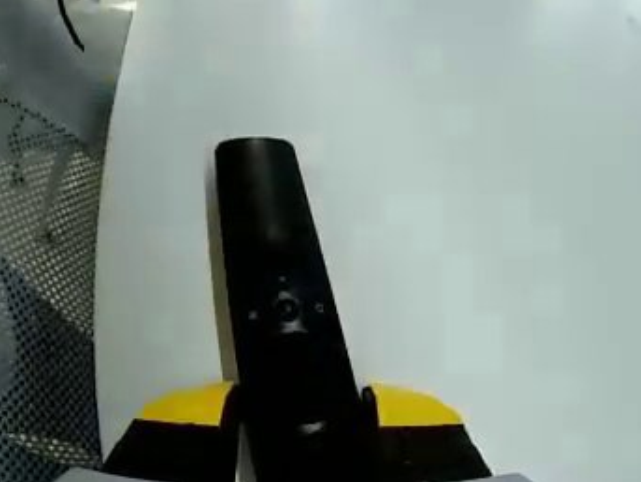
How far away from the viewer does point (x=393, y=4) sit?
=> 0.277 m.
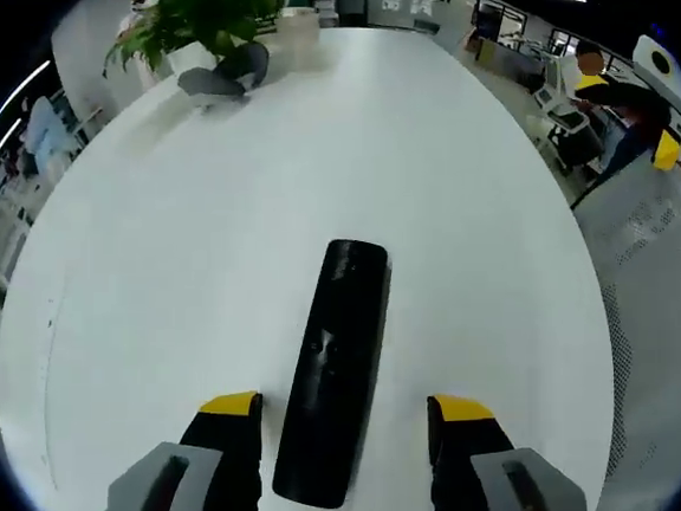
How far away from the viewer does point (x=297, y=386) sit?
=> 0.117 m.
